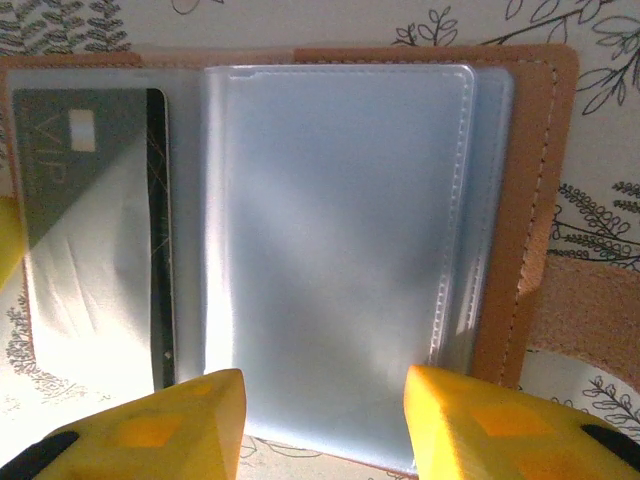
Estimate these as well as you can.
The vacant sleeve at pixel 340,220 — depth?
The vacant sleeve at pixel 340,220 lies at roughly 9.2 cm from the camera.
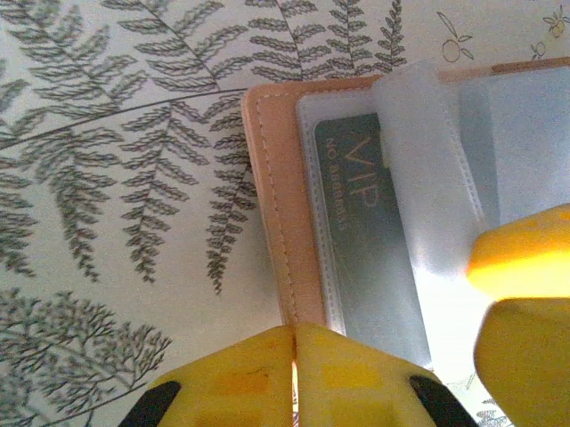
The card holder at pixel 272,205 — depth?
The card holder at pixel 272,205 lies at roughly 8.8 cm from the camera.
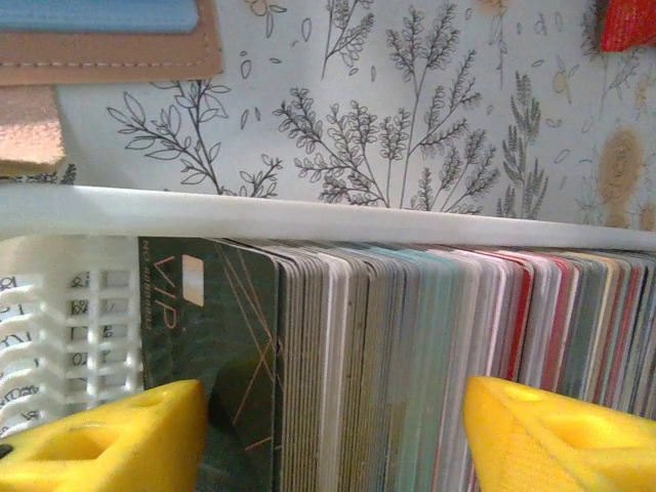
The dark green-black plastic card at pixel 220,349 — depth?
The dark green-black plastic card at pixel 220,349 lies at roughly 8.7 cm from the camera.
